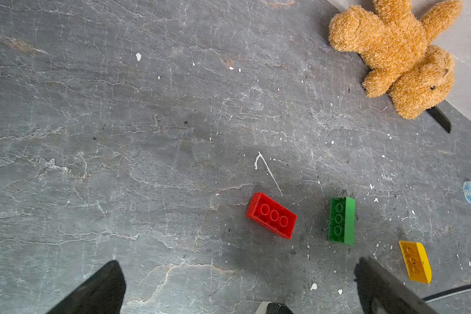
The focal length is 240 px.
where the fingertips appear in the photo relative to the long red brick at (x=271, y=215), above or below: below
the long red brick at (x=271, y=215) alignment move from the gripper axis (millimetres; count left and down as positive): -40, 135
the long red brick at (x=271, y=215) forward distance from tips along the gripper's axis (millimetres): 174
